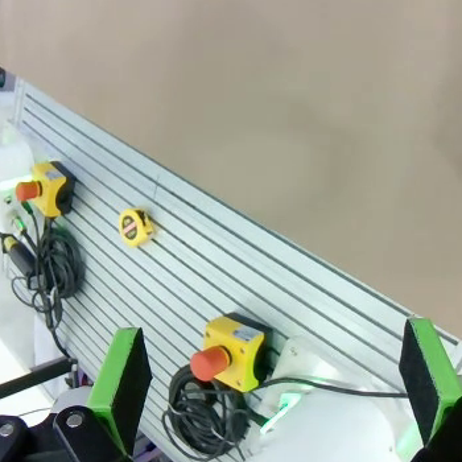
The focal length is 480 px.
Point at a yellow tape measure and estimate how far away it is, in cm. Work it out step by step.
Pixel: (136, 226)
Endpoints: (129, 208), (141, 244)
Span in pixels = √((141 - 129)² + (244 - 208)²) = 38 px
Real span ≈ 5.8 cm
Distance = focal length × real span / span in pixels = 480 × 5.8 / 38 = 73.3 cm
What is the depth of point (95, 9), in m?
0.536
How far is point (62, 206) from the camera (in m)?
0.849
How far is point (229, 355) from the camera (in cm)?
58.5
